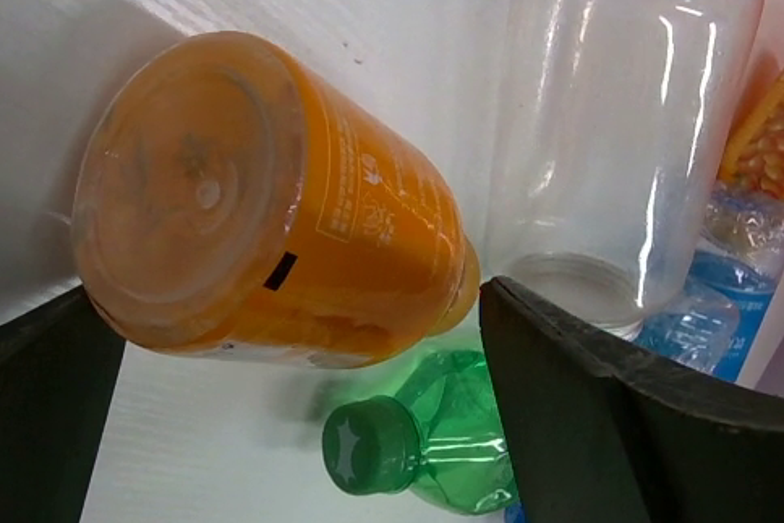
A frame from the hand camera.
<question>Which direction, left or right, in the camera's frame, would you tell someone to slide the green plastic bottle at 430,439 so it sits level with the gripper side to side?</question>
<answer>Left.</answer>
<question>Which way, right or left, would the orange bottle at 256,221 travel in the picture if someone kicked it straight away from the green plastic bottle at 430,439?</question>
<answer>Left.</answer>
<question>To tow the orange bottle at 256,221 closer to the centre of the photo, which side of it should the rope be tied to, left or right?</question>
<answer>Right.</answer>
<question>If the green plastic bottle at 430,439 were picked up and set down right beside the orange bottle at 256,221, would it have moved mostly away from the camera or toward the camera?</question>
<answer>Toward the camera.</answer>
